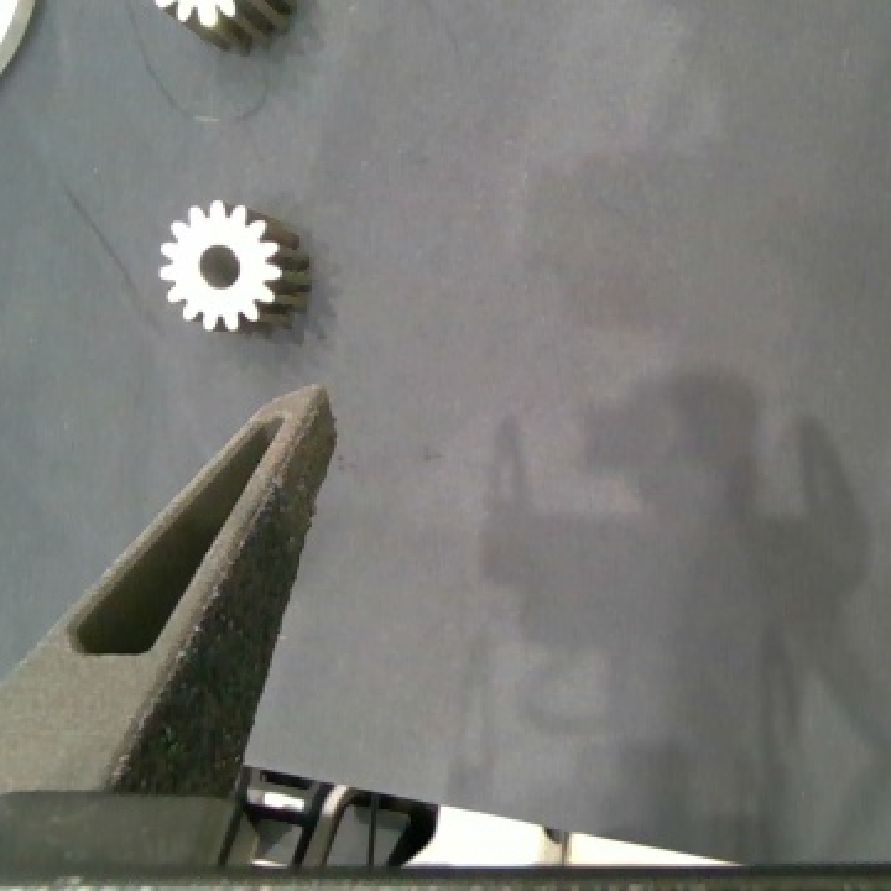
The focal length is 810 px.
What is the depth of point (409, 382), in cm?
28.3
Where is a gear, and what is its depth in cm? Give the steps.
Position in the image: (236, 271)
Opposite edges: (167, 266), (308, 266)
Apparent size = 308 - 167 = 141 px
Real size ~ 4.5 cm
Depth = focal length * real size / apparent size = 810 * 4.5 / 141 = 25.9 cm
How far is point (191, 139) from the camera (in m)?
0.284
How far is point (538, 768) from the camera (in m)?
0.291
